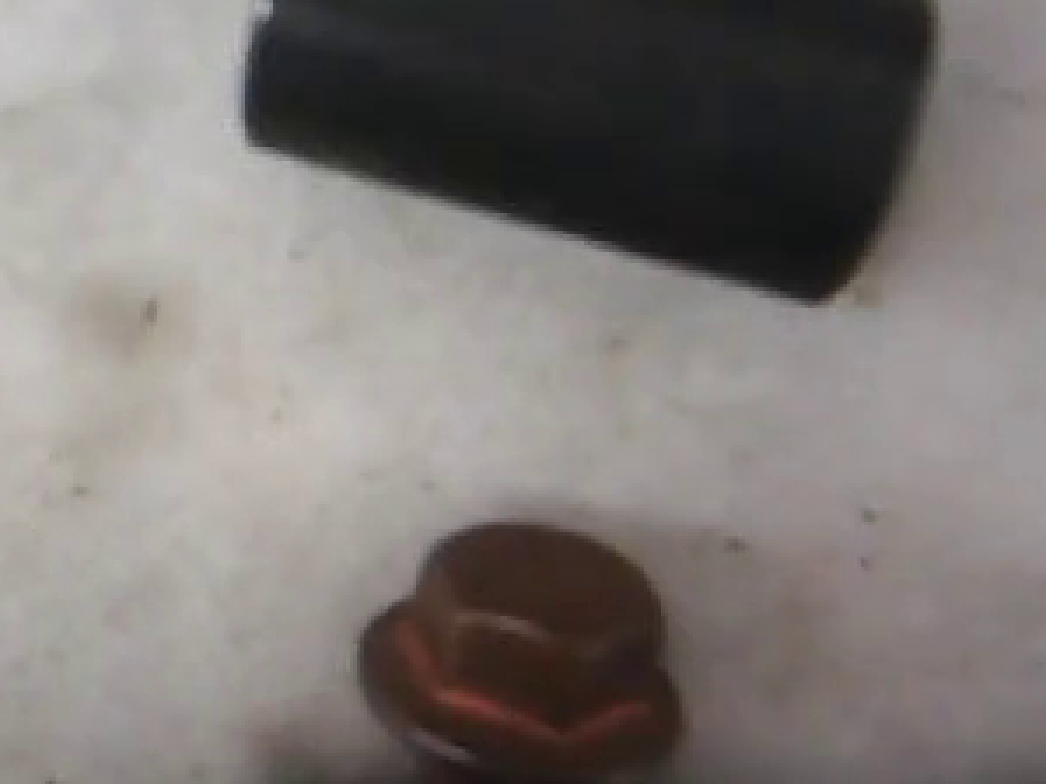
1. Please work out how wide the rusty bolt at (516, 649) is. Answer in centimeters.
Looks like 1.9 cm.
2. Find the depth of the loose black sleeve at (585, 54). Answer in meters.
0.086 m or so.
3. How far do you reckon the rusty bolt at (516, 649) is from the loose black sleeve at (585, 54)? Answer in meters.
Somewhere around 0.035 m.
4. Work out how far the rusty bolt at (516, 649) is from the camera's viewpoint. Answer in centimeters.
I'd estimate 10.2 cm.
